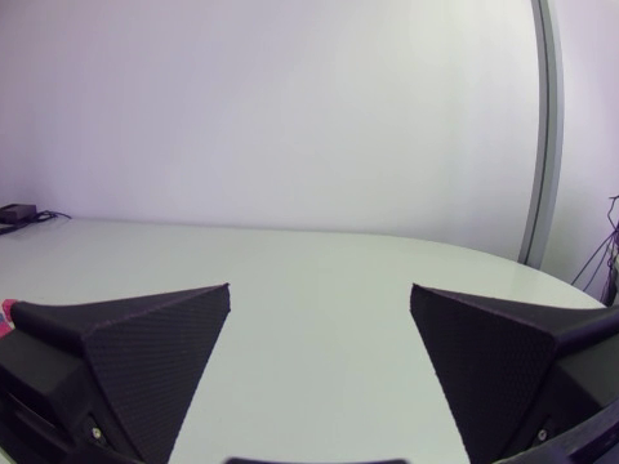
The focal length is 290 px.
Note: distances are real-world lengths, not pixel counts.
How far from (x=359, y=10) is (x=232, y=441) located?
89.8 cm

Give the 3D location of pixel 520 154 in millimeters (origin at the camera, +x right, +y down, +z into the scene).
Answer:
(652, -235, 716)

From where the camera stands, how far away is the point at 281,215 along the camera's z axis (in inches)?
31.60

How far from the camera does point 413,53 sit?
0.65 m

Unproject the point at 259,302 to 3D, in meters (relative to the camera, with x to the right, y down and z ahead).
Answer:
(-0.077, 0.109, 0.442)

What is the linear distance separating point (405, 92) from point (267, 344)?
0.68 meters

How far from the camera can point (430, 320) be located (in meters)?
0.09

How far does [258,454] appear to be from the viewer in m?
0.20

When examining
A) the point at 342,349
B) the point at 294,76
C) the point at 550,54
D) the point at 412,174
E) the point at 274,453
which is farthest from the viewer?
the point at 412,174

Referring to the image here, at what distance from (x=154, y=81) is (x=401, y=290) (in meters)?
0.84

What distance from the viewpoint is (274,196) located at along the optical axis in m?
0.79

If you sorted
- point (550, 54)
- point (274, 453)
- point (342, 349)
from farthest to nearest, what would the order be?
point (550, 54) → point (342, 349) → point (274, 453)

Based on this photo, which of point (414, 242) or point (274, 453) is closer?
point (274, 453)

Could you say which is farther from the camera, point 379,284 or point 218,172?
point 218,172

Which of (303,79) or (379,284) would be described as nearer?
(379,284)

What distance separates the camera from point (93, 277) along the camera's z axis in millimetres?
454

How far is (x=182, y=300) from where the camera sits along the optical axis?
0.08m

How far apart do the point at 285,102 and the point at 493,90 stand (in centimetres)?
60.6

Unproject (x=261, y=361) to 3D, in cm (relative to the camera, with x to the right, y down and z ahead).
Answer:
(-5.7, 15.0, 31.5)

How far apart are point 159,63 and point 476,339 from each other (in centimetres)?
92.8

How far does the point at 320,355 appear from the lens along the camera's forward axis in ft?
1.09

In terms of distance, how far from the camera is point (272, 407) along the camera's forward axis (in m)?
0.25

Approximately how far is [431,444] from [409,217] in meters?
0.67
